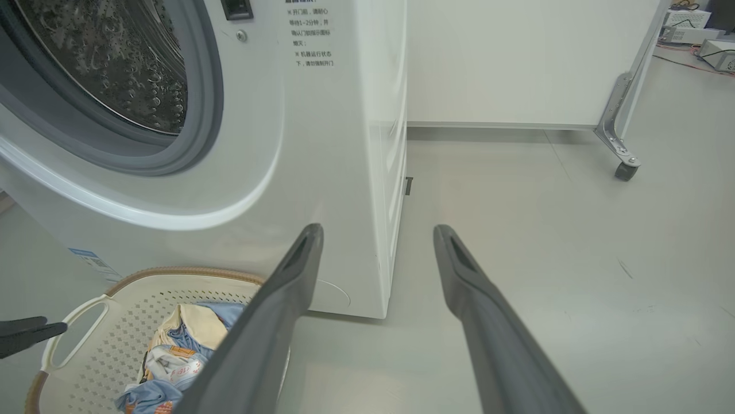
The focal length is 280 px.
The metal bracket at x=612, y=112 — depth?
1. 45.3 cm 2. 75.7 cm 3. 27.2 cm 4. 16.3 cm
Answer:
2.
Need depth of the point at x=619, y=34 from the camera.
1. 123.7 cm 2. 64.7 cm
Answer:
2.
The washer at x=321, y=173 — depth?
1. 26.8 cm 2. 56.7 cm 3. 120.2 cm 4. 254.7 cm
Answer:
1.
